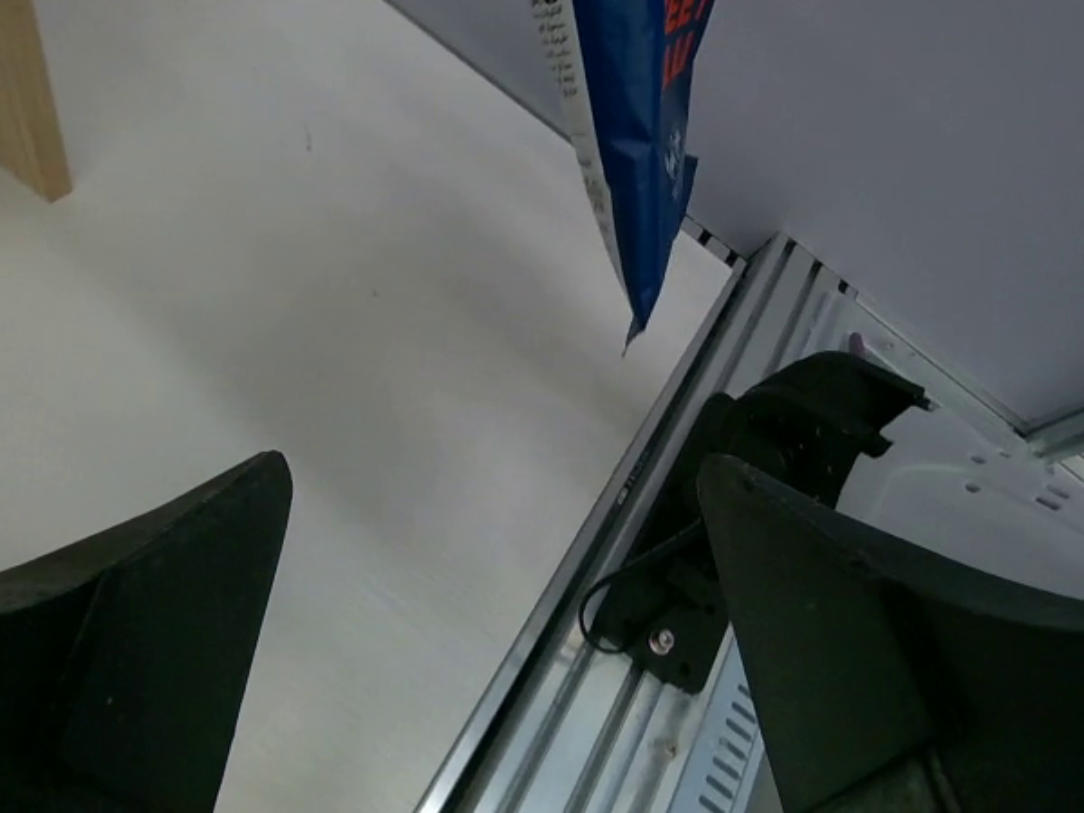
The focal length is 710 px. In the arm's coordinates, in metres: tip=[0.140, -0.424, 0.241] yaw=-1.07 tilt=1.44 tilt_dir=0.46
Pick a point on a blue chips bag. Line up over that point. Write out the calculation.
Blue chips bag: at (620, 9)
Going straight down, the gripper lands at: (330, 669)
Offset right in the image ≈ 0.005 m
Offset up in the image ≈ 0.085 m
Image right, in the arm's axes = (cos(yaw), sin(yaw)) = (cos(-1.07), sin(-1.07)) = (0.480, -0.877)
Image up, in the arm's axes = (-sin(yaw), cos(yaw)) = (0.877, 0.480)
Move = offset right × image right + offset up × image up = 0.005 × (0.480, -0.877) + 0.085 × (0.877, 0.480) = (0.077, 0.036) m
Target = tip + move = (0.140, -0.424) + (0.077, 0.036) = (0.217, -0.388) m
Distance to move = √(0.077² + 0.036²) = 0.085 m
Lined up already (within 0.02 m)? 0.085 ≥ 0.02, so no
